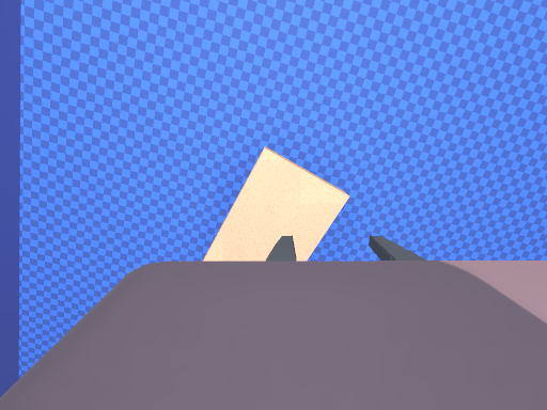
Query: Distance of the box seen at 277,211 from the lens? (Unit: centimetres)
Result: 30.9 centimetres
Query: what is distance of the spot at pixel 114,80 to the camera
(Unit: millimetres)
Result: 287 millimetres
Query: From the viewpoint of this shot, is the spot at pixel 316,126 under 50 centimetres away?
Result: Yes
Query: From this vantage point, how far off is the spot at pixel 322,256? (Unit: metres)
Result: 0.351 metres
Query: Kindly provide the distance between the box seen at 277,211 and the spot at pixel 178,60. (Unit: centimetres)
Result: 18.8 centimetres
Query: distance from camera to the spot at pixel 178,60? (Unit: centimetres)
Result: 28.3 centimetres
